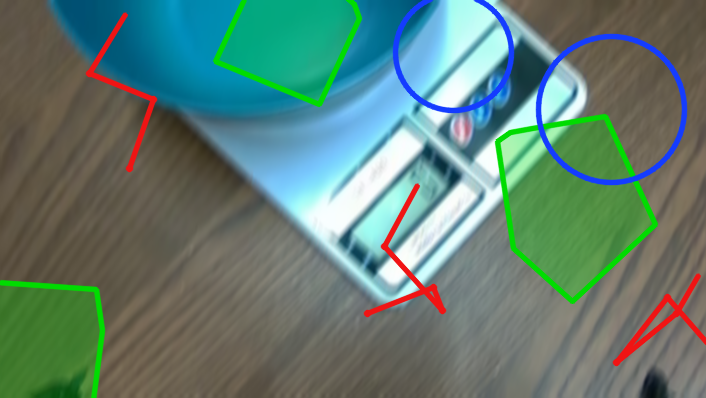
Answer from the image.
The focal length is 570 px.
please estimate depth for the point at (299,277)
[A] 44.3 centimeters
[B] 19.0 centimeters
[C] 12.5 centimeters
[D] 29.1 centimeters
D
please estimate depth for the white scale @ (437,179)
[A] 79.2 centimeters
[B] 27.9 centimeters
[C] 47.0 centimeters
B
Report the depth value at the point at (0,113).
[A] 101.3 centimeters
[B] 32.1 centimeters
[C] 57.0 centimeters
B
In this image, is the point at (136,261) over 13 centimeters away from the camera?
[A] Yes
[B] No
A
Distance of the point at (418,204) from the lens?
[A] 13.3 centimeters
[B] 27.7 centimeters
B
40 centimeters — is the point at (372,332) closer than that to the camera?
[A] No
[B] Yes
B
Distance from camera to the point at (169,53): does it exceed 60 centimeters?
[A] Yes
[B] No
B
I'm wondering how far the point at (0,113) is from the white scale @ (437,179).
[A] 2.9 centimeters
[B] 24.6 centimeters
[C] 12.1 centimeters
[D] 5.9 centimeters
B
